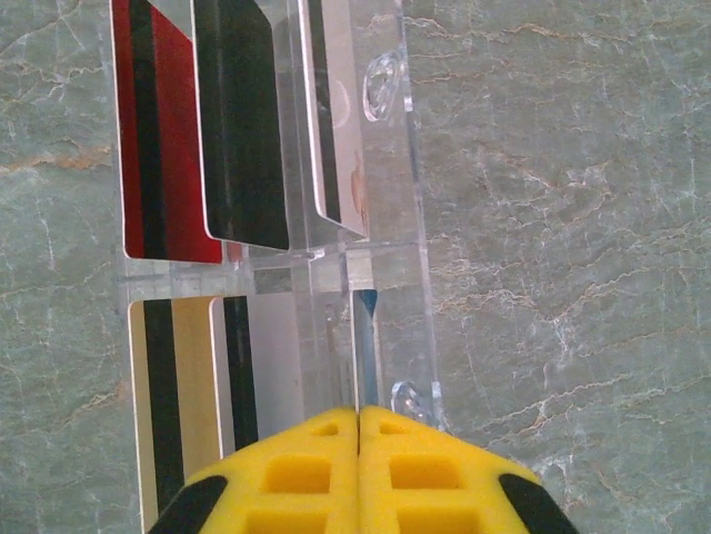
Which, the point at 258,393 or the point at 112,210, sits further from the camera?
the point at 112,210

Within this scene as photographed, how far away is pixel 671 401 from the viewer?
0.242 meters

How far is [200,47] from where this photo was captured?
4.34 inches

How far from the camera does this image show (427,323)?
215mm

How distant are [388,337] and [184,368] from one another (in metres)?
0.098

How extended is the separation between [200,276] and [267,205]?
0.067m

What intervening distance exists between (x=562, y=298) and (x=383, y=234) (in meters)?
0.104

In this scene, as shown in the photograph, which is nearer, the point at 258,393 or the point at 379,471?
the point at 379,471

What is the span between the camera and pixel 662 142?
255 millimetres

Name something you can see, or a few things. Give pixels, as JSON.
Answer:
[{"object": "bluish card", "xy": [366, 335]}]

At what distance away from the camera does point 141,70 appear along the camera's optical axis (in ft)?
0.441

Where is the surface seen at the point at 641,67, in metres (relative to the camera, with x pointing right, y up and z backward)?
(0.168, 0.116, -0.256)

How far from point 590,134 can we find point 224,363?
23.3 cm

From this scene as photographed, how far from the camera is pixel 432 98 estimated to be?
225mm

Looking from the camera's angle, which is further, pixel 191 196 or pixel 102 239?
pixel 102 239

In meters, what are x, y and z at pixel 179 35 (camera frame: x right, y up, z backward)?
(-0.066, 0.084, -0.158)

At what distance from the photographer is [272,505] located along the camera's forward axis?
58 millimetres

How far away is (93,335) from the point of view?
7.21 inches
